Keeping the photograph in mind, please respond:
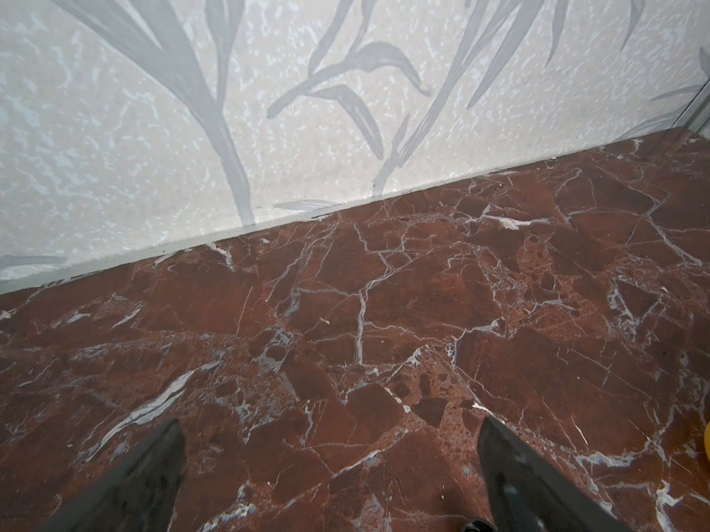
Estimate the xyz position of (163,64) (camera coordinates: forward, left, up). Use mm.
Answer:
(279, 189, 186)

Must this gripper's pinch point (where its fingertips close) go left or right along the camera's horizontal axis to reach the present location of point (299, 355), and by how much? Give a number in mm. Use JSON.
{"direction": "left", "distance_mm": 49}

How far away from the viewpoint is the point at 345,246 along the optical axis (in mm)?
390

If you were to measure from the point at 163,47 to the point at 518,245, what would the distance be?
442 millimetres

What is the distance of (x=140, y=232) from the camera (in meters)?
0.386

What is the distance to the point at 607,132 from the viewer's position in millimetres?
559

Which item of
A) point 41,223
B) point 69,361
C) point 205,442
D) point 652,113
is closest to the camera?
point 205,442

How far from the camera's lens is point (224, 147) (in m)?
0.353

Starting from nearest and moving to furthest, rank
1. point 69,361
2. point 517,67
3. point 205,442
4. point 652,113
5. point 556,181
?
point 205,442
point 69,361
point 517,67
point 556,181
point 652,113

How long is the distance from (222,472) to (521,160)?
57.0 cm

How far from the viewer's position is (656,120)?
584 millimetres

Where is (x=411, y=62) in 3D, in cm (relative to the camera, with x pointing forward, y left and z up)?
(36.7, -6.6, 23.0)

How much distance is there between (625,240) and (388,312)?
32.1 centimetres

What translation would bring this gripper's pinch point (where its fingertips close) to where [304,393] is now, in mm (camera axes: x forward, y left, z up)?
(182, 39, -60)

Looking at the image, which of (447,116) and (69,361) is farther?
(447,116)

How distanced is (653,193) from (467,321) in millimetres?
370

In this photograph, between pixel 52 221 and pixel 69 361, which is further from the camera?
pixel 52 221

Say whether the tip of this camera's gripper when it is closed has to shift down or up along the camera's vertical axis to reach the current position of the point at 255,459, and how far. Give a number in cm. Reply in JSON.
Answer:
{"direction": "down", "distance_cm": 10.0}

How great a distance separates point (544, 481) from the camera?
0.070 m

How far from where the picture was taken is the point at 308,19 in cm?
30.0

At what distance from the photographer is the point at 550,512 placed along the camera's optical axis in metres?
0.067

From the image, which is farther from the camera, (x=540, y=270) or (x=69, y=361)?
(x=540, y=270)

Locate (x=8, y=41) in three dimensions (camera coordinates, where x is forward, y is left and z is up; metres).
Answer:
(0.229, 0.295, 0.178)

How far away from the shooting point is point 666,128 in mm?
581

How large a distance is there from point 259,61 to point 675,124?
734mm

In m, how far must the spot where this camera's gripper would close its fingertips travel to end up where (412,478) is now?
0.188

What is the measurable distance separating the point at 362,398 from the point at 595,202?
1.387 ft
